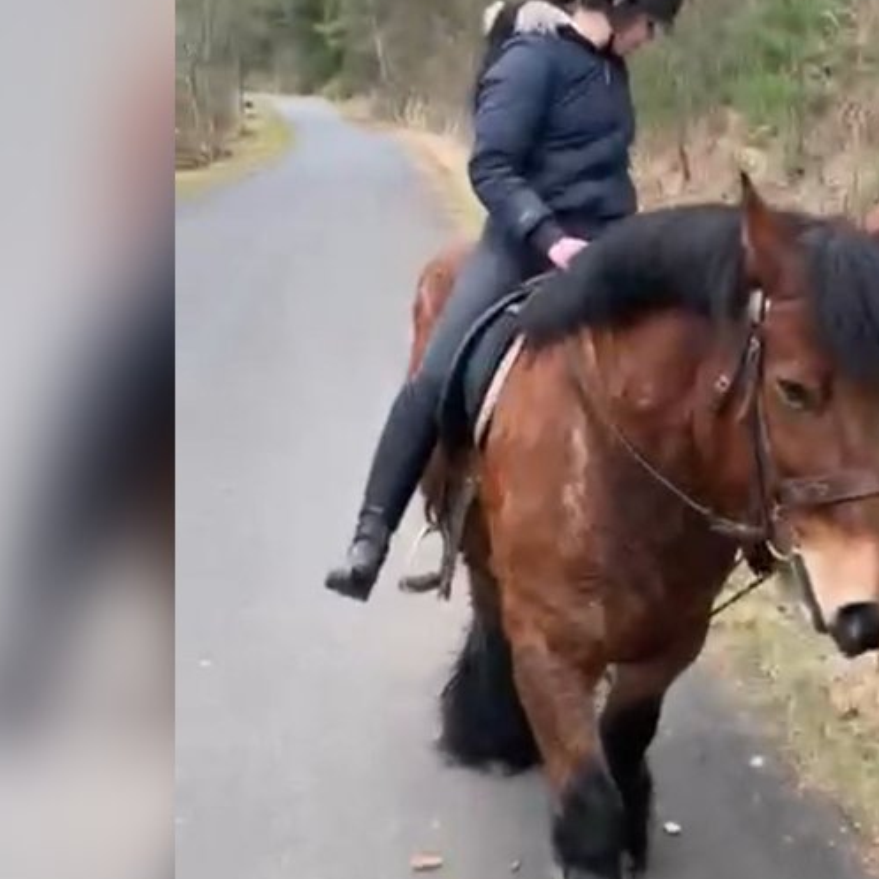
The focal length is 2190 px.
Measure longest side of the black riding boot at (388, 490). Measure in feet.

1.5 feet end to end.

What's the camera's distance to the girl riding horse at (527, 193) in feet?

About 14.2 feet from the camera.

